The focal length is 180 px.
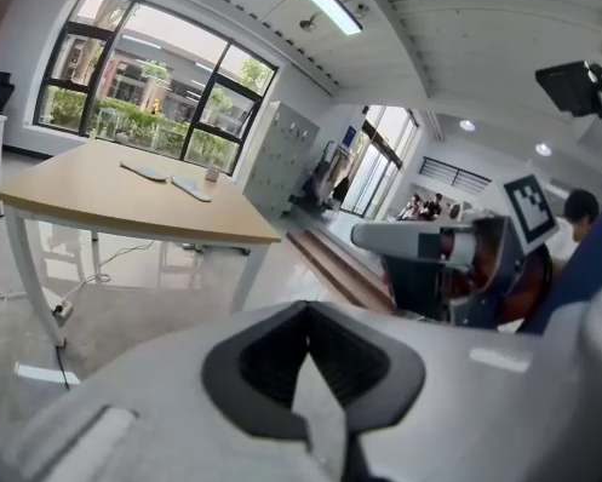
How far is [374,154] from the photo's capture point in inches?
182.03

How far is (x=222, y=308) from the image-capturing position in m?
1.16

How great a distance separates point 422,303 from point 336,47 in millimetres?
3046

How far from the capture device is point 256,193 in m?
2.72

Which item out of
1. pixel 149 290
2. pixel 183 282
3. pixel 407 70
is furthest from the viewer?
pixel 407 70

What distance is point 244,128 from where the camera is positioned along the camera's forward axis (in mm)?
2637

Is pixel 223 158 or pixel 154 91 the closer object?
pixel 154 91

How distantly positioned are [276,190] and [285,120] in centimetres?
112.2

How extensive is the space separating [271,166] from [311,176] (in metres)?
1.09

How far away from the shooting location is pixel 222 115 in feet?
7.67

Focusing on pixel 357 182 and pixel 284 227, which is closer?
pixel 284 227

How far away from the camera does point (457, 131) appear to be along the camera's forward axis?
478.9 centimetres

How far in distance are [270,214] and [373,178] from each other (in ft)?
12.21

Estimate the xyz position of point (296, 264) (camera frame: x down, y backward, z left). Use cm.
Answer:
(27.3, -210.6, 5.4)

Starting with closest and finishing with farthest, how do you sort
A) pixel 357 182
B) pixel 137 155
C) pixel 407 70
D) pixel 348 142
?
pixel 137 155 < pixel 407 70 < pixel 348 142 < pixel 357 182

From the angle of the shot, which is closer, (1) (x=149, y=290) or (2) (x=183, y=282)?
(1) (x=149, y=290)

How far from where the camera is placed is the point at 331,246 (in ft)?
8.61

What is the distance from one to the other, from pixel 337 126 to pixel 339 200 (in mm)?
1625

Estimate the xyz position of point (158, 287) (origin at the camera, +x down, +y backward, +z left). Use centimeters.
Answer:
(33.4, -100.8, 91.8)

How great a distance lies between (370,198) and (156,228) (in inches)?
232.21

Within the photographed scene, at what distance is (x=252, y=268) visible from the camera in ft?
2.59

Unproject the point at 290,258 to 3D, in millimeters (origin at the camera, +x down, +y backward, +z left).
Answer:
(210, -2163, 127)

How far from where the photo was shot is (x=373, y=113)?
148.83 inches
